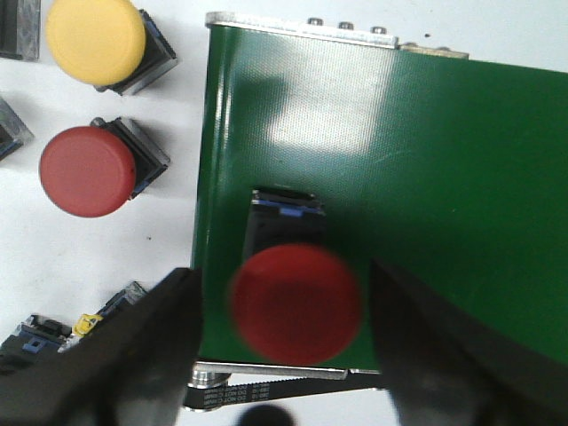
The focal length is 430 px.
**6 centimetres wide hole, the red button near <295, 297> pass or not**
Yes.

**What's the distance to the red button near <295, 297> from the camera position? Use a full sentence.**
The red button near <295, 297> is at a depth of 13.9 centimetres.

